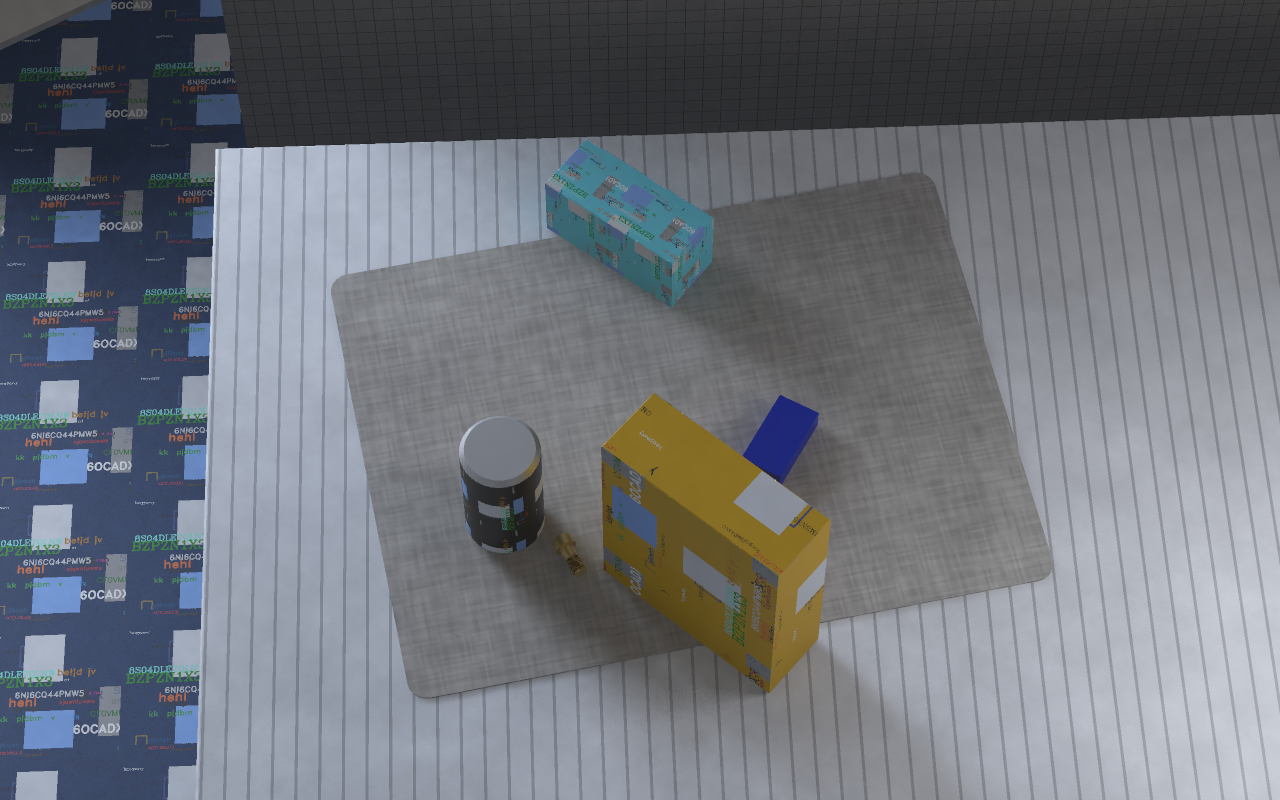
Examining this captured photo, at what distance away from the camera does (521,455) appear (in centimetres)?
260.2

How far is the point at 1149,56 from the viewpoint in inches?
126.89

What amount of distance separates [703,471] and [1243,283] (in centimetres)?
60.3

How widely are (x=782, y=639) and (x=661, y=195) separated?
0.438 metres

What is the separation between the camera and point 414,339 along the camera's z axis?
2799 millimetres

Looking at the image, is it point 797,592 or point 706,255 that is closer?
point 797,592

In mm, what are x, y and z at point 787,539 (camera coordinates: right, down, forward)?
(112, 106, 2466)

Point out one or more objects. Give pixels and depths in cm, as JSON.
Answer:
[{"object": "bolt", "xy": [569, 553], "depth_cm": 267.8}]

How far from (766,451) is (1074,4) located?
67.8 centimetres

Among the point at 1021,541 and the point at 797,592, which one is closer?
the point at 797,592

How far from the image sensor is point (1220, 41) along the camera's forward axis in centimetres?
320.6

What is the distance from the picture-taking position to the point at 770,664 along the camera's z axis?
2.583 meters

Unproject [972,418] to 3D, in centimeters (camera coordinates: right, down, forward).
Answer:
(28.3, 1.6, 276.0)

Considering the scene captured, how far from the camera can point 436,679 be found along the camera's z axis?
263.6cm

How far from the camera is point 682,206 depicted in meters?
2.783

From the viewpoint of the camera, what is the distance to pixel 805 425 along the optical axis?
2733mm

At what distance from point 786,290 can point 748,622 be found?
1.263ft

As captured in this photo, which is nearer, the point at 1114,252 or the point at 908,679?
the point at 908,679
